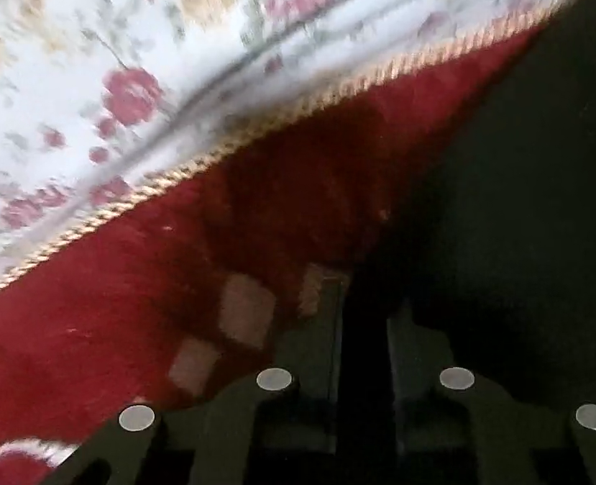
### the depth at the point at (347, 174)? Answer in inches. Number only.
7.3

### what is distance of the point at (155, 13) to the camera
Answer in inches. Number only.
5.8

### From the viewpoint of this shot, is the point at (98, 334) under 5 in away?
no

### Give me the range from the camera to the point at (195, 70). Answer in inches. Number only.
6.5

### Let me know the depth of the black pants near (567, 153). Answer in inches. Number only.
5.9

